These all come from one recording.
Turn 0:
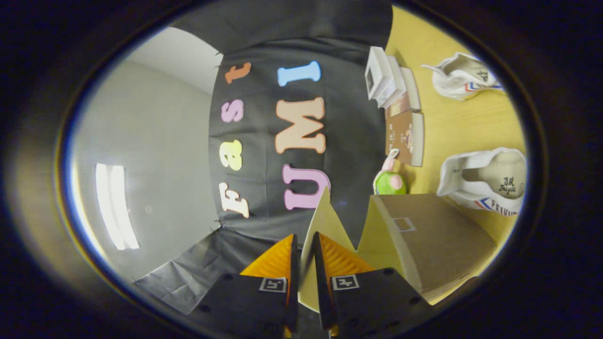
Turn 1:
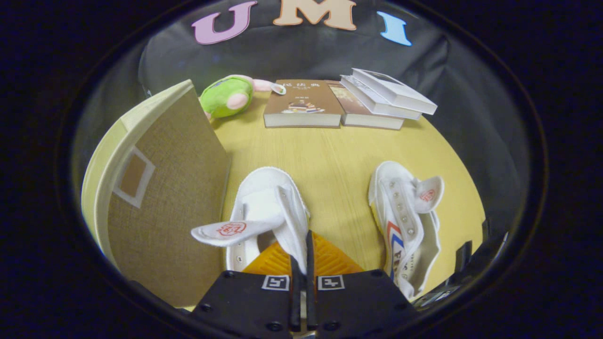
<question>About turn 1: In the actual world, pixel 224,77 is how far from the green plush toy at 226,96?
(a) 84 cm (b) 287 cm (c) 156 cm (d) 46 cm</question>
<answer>d</answer>
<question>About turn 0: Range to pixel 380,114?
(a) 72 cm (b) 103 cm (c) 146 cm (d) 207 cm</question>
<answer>a</answer>
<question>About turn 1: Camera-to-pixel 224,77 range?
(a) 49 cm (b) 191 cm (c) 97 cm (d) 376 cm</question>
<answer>a</answer>
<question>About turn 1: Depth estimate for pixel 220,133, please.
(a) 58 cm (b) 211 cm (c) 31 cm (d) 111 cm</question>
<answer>c</answer>
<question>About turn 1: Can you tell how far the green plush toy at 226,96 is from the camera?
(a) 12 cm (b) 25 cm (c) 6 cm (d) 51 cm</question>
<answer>b</answer>
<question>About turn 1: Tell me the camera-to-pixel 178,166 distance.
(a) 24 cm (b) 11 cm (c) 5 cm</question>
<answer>b</answer>
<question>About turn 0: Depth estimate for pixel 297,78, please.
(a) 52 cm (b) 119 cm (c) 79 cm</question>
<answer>c</answer>
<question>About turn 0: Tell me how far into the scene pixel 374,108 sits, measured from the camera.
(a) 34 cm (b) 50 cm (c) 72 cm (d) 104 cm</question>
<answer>c</answer>
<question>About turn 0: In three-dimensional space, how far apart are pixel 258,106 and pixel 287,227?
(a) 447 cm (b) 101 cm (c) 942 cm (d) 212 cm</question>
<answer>b</answer>
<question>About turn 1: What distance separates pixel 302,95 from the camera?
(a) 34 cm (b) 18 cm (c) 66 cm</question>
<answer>a</answer>
